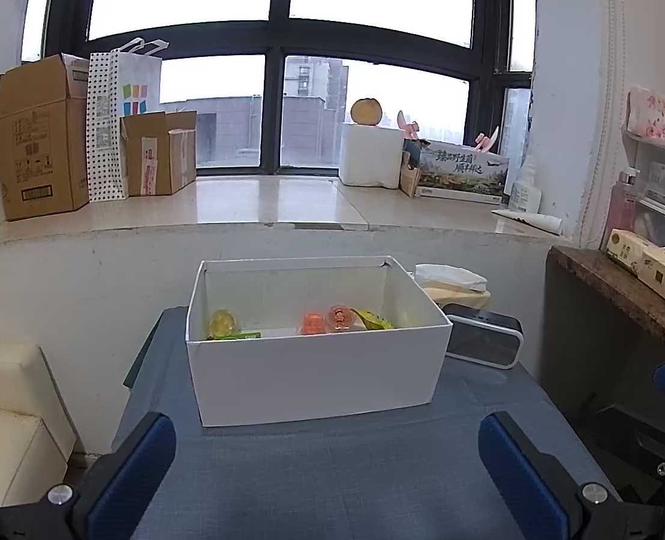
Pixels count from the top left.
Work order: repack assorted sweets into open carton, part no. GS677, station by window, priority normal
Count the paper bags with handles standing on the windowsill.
There is one paper bag with handles.
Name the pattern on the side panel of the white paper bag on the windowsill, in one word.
Dots
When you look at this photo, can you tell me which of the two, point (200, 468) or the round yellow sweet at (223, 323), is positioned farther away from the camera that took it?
round yellow sweet at (223, 323)
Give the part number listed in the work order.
Part no. GS677
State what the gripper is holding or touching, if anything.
The gripper isn't holding anything.
